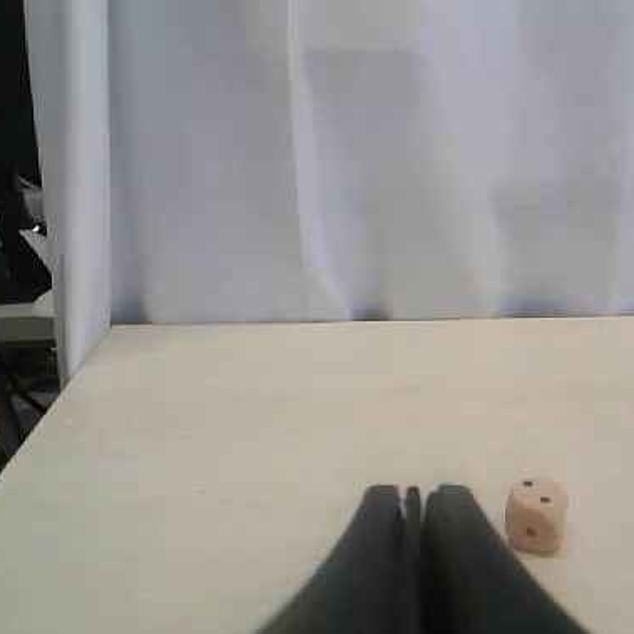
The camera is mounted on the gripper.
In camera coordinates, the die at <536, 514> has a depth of 42 centimeters.
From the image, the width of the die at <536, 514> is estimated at 3 centimeters.
